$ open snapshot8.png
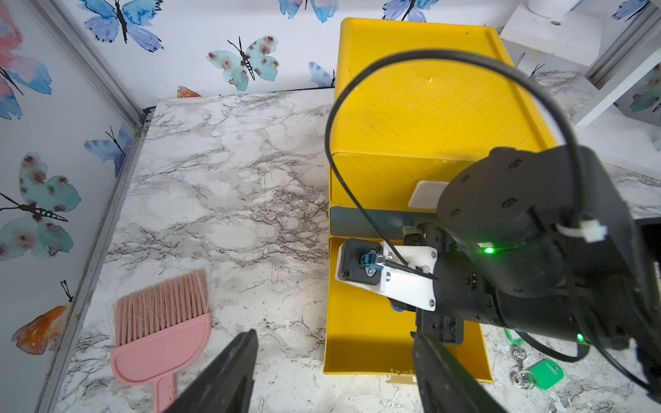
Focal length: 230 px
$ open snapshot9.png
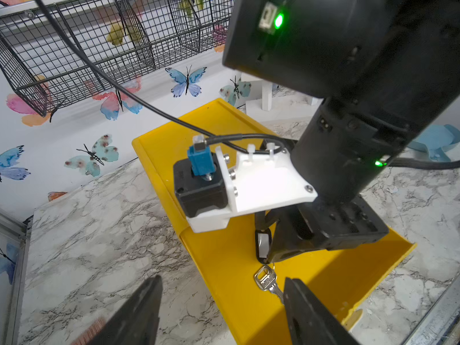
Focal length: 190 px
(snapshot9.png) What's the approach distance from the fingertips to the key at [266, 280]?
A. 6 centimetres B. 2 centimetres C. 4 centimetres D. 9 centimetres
D. 9 centimetres
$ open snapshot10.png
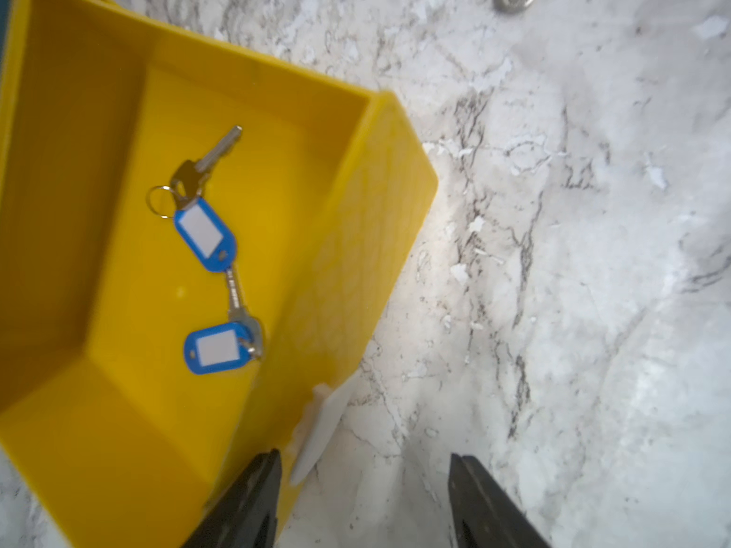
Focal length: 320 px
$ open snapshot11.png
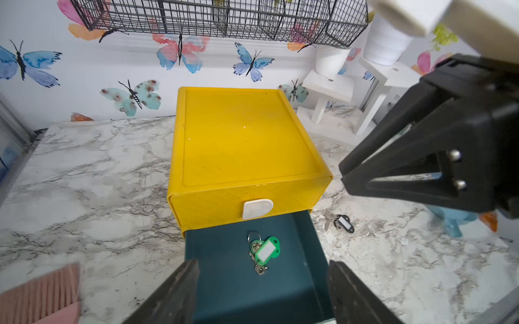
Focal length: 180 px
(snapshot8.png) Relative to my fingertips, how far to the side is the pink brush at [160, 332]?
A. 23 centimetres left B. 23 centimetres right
A. 23 centimetres left
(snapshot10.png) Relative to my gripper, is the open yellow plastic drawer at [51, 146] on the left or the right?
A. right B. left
B. left
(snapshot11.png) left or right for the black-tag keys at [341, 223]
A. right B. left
A. right
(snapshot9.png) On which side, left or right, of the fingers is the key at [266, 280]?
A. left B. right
B. right
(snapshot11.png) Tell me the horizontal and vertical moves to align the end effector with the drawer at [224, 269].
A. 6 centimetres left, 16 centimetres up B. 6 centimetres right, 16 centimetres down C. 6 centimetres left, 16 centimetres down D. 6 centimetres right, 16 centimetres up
C. 6 centimetres left, 16 centimetres down
